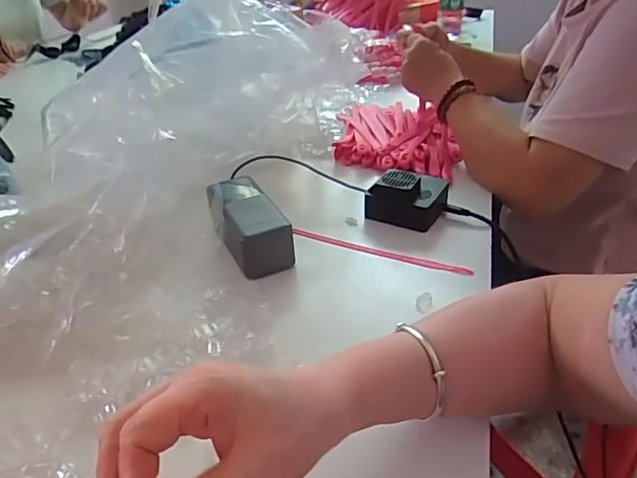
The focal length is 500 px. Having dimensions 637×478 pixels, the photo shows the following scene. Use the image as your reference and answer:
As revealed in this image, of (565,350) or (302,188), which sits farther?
(302,188)

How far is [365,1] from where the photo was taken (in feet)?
4.347

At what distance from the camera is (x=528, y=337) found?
32.6cm

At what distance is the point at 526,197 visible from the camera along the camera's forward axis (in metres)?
0.576

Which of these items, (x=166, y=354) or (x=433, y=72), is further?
(x=433, y=72)

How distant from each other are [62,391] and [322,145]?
49.6 cm

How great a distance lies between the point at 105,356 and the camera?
0.401 m

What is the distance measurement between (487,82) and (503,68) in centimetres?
3.6

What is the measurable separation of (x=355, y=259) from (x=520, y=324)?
216mm

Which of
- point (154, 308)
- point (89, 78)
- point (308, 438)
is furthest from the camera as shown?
point (89, 78)

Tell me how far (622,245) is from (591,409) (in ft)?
1.400

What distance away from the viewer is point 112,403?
363 millimetres

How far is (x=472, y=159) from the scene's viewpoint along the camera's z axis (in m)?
0.621

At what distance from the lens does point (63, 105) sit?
696 millimetres

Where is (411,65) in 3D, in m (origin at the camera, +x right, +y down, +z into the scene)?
(0.133, -0.249, 0.715)

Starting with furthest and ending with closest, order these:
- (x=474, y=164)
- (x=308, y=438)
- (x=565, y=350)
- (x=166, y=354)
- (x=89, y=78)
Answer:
(x=89, y=78) > (x=474, y=164) > (x=166, y=354) > (x=565, y=350) > (x=308, y=438)

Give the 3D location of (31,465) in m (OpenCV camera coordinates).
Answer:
(-0.187, 0.148, 0.325)

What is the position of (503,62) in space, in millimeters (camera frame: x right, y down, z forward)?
(340, -325, 916)

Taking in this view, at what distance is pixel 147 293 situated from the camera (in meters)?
0.462

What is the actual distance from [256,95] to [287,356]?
1.319 feet

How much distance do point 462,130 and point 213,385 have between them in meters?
0.515

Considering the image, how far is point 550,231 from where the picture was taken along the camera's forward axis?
72.5 centimetres

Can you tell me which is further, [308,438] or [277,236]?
[277,236]
